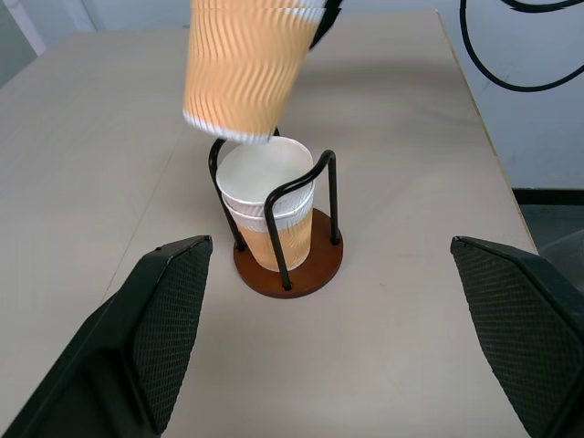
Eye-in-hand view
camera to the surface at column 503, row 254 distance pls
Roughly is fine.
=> about 0.08 m
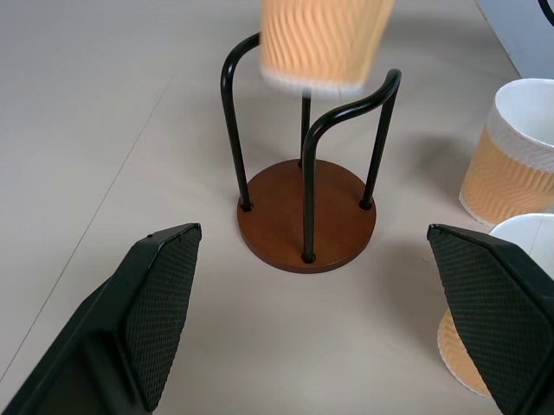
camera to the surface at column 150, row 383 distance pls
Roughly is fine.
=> about 0.07 m
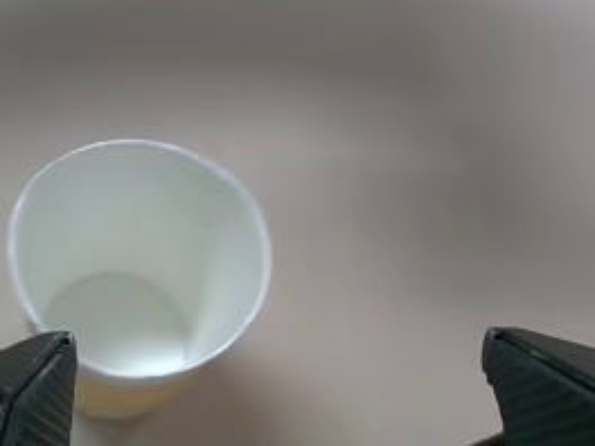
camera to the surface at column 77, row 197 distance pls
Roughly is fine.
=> about 0.27 m
